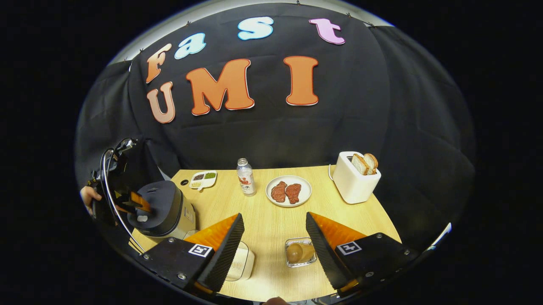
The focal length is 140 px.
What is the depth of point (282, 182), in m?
0.640
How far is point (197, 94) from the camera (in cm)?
58.0
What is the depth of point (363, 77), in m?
0.496
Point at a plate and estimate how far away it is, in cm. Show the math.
Position in the image: (291, 179)
Opposite edges: (265, 191), (311, 191)
Apparent size = 311 - 265 = 46 px
Physical size ≈ 20.4 cm
Depth = focal length · physical size / apparent size = 140 · 20.4 / 46 = 62.1 cm
